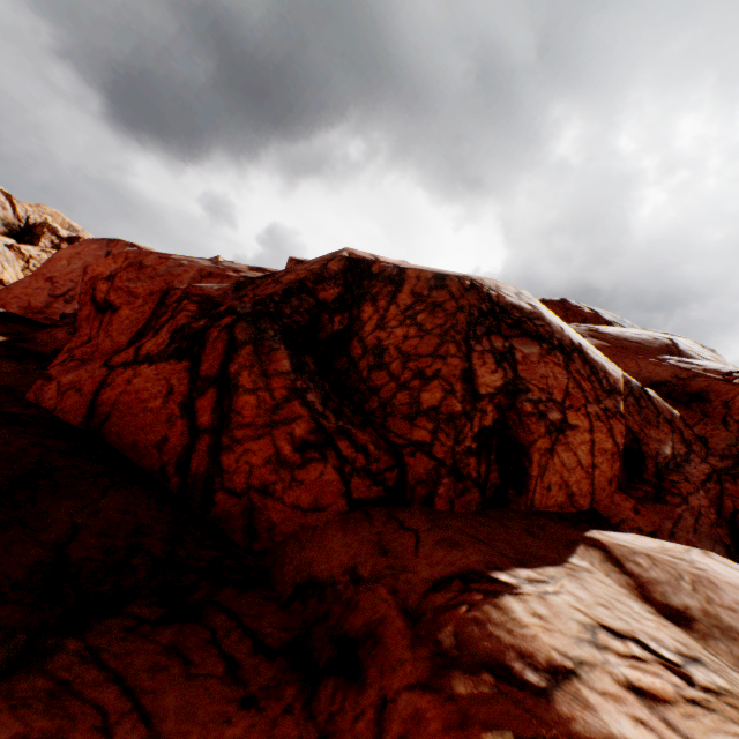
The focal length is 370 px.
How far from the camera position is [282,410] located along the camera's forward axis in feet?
25.9

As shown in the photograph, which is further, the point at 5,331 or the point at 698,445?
the point at 5,331

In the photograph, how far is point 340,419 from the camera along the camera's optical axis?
8.19 meters

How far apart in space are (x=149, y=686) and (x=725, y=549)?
1356cm

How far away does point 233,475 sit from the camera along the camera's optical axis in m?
7.94

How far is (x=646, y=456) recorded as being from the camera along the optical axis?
36.6 feet

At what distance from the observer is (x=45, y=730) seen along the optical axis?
3.76 meters

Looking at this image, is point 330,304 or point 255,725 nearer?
point 255,725

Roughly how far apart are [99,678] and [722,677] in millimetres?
7850

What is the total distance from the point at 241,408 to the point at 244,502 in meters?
1.97

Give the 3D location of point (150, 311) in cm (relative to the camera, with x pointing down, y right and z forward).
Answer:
(-173, -650, 1098)

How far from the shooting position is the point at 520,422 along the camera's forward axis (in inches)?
335

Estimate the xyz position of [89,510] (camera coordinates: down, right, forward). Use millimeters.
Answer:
(2488, -4926, 6500)

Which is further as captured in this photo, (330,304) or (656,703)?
(330,304)

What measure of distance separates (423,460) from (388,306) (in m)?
4.04

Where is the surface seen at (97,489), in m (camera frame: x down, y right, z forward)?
(2.30, -5.24, 7.12)

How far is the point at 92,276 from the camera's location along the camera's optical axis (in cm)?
1252

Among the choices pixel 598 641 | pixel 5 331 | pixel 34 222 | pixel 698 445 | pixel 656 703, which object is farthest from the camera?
pixel 34 222

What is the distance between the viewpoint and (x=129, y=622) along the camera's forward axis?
5023 millimetres

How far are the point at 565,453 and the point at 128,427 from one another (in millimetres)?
10609

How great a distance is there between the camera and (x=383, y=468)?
299 inches

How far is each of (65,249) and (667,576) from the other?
38.5 meters

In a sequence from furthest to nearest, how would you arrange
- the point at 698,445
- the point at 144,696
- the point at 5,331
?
the point at 5,331
the point at 698,445
the point at 144,696
